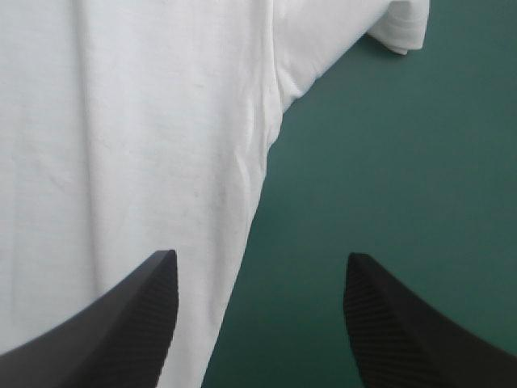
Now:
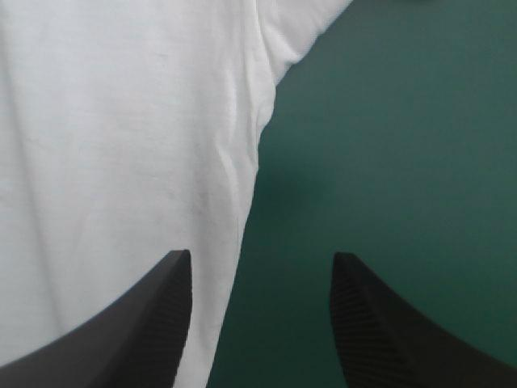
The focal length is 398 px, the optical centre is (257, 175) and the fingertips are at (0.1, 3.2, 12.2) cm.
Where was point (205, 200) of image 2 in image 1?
[223, 198]
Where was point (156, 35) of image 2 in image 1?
[196, 71]
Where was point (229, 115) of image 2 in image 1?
[247, 132]
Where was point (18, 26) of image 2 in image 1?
[98, 55]
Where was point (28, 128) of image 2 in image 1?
[97, 131]
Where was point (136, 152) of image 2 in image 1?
[173, 158]
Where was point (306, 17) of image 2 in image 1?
[309, 64]
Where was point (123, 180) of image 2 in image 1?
[160, 179]
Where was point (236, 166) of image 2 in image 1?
[249, 171]
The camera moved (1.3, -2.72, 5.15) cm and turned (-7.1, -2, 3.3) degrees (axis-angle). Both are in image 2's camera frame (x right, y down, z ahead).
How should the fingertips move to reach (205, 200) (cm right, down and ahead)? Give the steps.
In image 1: (223, 198)
Lens distortion: small
Corrected for the turn = (223, 198) rotated by (7.1, 2, -3.3) degrees = (237, 150)
Shift in y = 150 - 200 = -50 px
Pixels from centre = 150 - 175 = -25 px
Depth = (focal length × move down - pixels from centre × move ahead) / shift = (398 × (-2.72) - (-25) × 5.15) / (-50) = (-1082.56 - (-128.75)) / (-50) = -953.81 / (-50) = 19.1 cm
Right of the camera = (x - centre x) × depth / focal length = (205 - 257) × 19.1 / 398 = -2.5 cm
Down from the camera = (y - centre y) × depth / focal length = (200 - 175) × 19.1 / 398 = 1.2 cm
From the fingertips = (right, down, depth) - fingertips = (-2.5, 1.2, 19.1) - (0.1, 3.2, 12.2) = (-2.6, -2.0, 6.9) cm
Would closing now pinch that exact spot? no
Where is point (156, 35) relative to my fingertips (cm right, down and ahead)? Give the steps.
In image 1: (196, 71)
Lens distortion: small
Corrected for the turn = (196, 71) rotated by (7.1, 2, -3.3) degrees = (200, 20)
Shift in x = 200 - 156 = 44 px
Pixels from centre = 200 - 257 = -57 px
Depth = (focal length × move right - pixels from centre × move ahead) / shift = (398 × 1.3 - (-57) × 5.15) / 44 = (517.4 - (-293.55)) / 44 = 810.95 / 44 = 18.4 cm
Right of the camera = (x - centre x) × depth / focal length = (156 - 257) × 18.4 / 398 = -4.7 cm
Down from the camera = (y - centre y) × depth / focal length = (35 - 175) × 18.4 / 398 = -6.5 cm
From the fingertips = (right, down, depth) - fingertips = (-4.7, -6.5, 18.4) - (0.1, 3.2, 12.2) = (-4.8, -9.7, 6.2) cm
Would closing now pinch that exact spot? no
